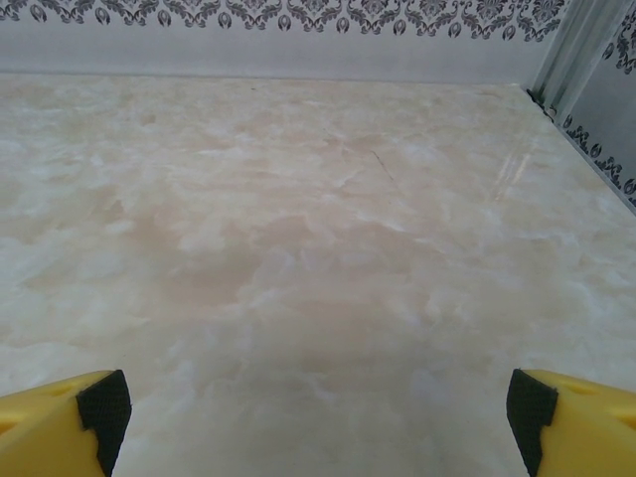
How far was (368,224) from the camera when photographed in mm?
260

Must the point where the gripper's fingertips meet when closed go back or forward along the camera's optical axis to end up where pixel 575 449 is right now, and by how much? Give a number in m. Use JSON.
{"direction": "back", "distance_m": 0.022}

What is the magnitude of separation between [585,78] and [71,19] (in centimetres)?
53.3

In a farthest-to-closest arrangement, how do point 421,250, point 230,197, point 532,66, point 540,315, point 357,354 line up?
point 532,66
point 230,197
point 421,250
point 540,315
point 357,354

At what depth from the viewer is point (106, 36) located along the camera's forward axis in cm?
39.1

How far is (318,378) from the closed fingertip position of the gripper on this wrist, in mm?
96

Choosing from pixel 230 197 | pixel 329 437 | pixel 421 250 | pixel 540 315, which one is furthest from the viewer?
pixel 230 197

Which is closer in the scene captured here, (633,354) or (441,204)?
(633,354)

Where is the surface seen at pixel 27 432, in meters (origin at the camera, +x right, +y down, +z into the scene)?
(-0.048, 0.031, 0.064)

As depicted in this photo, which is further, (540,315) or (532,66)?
(532,66)

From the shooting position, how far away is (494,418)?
0.18 m

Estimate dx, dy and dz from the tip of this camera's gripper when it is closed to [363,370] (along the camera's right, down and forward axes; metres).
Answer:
(0.021, 0.026, 0.096)

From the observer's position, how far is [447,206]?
10.89 inches

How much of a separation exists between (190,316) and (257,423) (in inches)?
2.63

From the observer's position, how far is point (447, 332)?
0.21 m

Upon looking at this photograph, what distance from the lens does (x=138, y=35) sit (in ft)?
1.29

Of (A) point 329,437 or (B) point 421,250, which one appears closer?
(A) point 329,437

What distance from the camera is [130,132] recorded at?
1.042 ft

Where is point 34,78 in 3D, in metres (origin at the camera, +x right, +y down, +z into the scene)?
(-0.273, -0.159, 0.372)

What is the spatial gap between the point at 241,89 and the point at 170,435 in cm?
31.4

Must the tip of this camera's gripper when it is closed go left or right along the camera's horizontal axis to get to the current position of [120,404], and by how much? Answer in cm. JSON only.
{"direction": "left", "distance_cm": 4.7}

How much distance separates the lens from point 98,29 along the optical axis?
386mm

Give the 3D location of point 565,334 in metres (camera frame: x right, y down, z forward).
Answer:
(0.134, 0.050, 0.209)

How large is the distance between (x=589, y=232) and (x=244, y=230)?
9.24 inches

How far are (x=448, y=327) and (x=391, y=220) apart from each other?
0.08m

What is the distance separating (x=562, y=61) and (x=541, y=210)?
0.819 feet

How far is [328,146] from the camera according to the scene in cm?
32.0
